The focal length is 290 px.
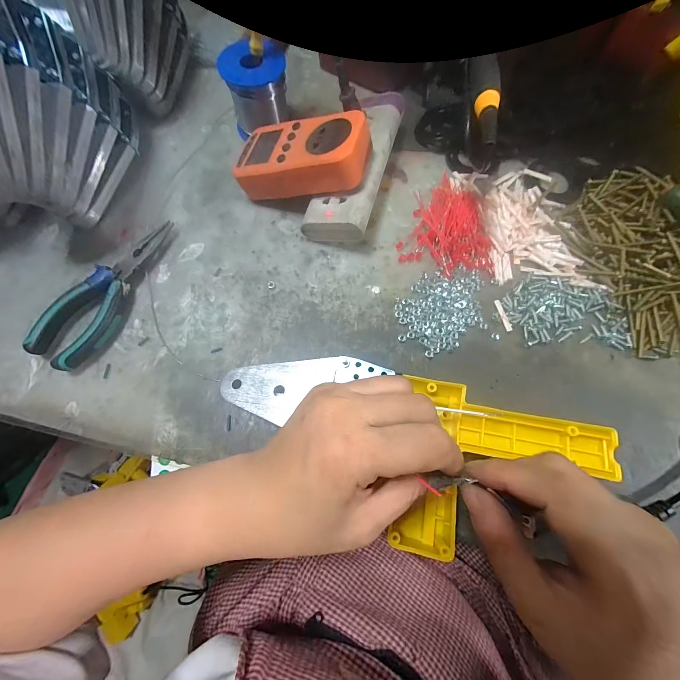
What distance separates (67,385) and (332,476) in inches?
10.57

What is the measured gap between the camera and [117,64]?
0.295 meters

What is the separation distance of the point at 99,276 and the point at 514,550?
0.363 m

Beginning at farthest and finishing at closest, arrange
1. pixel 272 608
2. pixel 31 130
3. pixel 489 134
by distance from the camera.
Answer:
pixel 272 608 > pixel 31 130 > pixel 489 134

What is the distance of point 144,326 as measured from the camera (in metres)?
0.269

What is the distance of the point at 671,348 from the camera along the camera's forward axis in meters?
0.254

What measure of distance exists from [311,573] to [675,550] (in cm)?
27.6

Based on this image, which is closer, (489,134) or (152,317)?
(489,134)

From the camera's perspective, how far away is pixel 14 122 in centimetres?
21.8

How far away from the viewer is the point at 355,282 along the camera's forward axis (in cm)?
28.2

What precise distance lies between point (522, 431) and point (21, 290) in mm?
462

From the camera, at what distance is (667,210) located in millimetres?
270

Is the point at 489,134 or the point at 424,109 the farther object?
the point at 424,109

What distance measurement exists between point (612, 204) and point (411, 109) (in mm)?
238

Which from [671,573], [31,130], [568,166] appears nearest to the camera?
[671,573]

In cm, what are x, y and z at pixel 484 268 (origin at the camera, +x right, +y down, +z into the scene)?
(13.8, -6.9, 28.1)

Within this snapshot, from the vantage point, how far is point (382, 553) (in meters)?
0.311

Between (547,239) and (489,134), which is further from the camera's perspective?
(547,239)

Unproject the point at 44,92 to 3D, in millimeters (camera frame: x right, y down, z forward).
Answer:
(-230, -193, 228)

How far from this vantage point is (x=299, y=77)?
37.4 cm

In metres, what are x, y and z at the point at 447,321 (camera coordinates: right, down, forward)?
(0.096, -0.016, 0.262)

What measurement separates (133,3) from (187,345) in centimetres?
34.3

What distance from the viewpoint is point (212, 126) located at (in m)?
0.347
